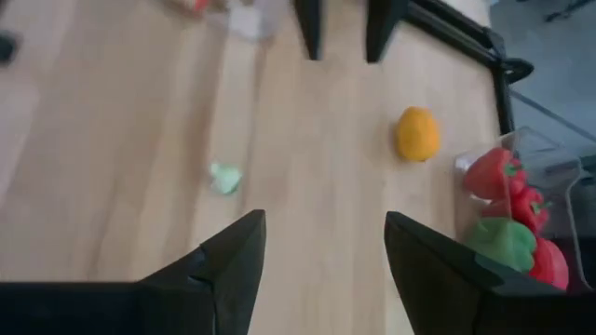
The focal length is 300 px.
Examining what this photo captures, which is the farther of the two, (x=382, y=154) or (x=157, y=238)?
(x=382, y=154)

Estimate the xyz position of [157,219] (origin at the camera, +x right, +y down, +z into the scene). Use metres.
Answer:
(-0.130, 0.045, 0.272)

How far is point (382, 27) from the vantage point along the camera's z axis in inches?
6.31

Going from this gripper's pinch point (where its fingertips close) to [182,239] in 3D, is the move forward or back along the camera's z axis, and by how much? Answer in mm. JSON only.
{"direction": "forward", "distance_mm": 169}

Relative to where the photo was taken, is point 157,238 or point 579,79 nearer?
point 157,238

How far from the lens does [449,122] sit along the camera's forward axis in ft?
1.70

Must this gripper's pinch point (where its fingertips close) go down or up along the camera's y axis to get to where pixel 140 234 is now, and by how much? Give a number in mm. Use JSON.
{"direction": "down", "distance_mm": 39}

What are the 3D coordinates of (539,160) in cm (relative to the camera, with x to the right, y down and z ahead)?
(39.3, -1.5, 49.2)

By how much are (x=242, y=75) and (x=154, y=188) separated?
0.525 feet

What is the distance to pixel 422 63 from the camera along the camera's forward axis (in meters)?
0.52

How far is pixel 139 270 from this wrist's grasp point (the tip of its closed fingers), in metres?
0.22

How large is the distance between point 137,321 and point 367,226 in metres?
0.36

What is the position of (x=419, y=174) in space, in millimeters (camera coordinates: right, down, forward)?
(177, 8, 451)

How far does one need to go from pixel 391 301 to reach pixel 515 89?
281.0 cm

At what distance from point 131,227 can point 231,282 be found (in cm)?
23.7

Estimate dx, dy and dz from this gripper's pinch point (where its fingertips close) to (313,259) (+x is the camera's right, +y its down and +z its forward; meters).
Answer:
(0.003, 0.082, 0.227)

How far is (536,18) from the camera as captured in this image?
9.837 feet

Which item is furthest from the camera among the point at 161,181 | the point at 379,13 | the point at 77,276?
the point at 161,181

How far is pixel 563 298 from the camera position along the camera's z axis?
4.2 cm

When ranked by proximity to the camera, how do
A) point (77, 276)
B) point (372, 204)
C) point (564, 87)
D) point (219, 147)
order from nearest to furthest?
point (77, 276)
point (219, 147)
point (372, 204)
point (564, 87)

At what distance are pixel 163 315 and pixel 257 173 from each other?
29.1 cm

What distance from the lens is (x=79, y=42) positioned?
27.6 cm

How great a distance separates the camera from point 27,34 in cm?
25.8

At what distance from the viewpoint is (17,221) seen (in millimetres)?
227

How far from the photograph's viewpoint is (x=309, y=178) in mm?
358

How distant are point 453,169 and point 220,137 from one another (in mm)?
380

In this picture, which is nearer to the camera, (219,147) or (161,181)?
(161,181)
